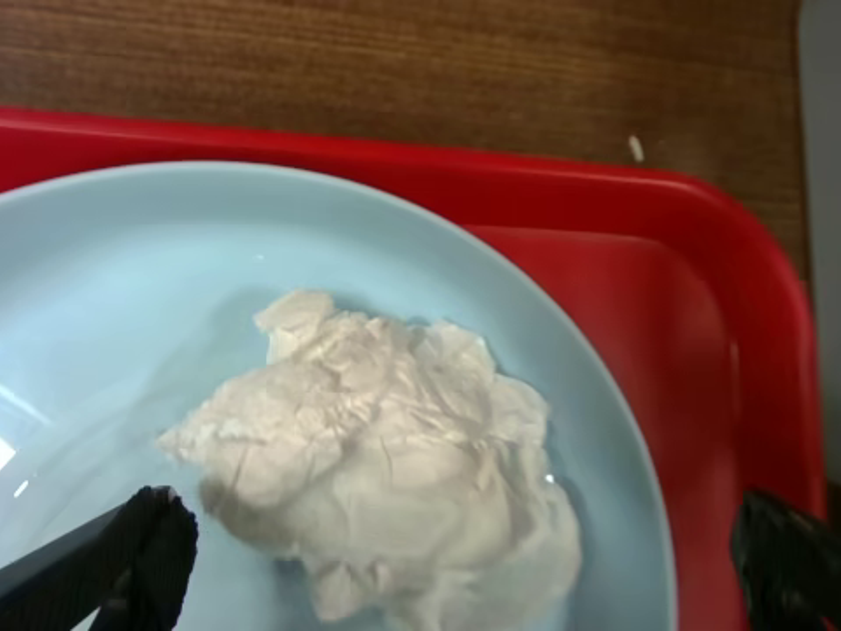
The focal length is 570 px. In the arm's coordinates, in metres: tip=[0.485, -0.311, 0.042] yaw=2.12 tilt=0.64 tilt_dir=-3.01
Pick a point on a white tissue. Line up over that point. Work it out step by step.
White tissue: at (367, 446)
Going straight down, the gripper lands at: (435, 501)
Offset right in the picture ≈ -0.013 m
Offset up in the picture ≈ 0.011 m
Picture right, in the arm's axes = (cos(yaw), sin(yaw)) = (cos(2.12), sin(2.12)) = (-0.522, 0.853)
Picture up, in the arm's axes = (-sin(yaw), cos(yaw)) = (-0.853, -0.522)
Move = offset right × picture right + offset up × picture up = -0.013 × (-0.522, 0.853) + 0.011 × (-0.853, -0.522) = (-0.003, -0.017) m
Goal = tip + move = (0.485, -0.311) + (-0.003, -0.017) = (0.482, -0.328) m
Length of the move = √((-0.003)² + (-0.017)²) = 0.017 m
Lined up to begin with (within 0.02 m)? 0.017 < 0.02, so yes
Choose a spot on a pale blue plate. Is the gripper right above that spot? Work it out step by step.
Pale blue plate: at (90, 283)
Going straight down, the gripper lands at: (435, 501)
Offset right in the picture ≈ -0.068 m
Offset up in the picture ≈ 0.042 m
Picture right, in the arm's axes = (cos(yaw), sin(yaw)) = (cos(2.12), sin(2.12)) = (-0.522, 0.853)
Picture up, in the arm's axes = (-sin(yaw), cos(yaw)) = (-0.853, -0.522)
Move = offset right × picture right + offset up × picture up = -0.068 × (-0.522, 0.853) + 0.042 × (-0.853, -0.522) = (0.000, -0.080) m
Goal = tip + move = (0.485, -0.311) + (0.000, -0.080) = (0.485, -0.391) m
Length of the move = √(0.000² + (-0.080)²) = 0.080 m
Lined up (within 0.02 m)? 0.080 ≥ 0.02, so no
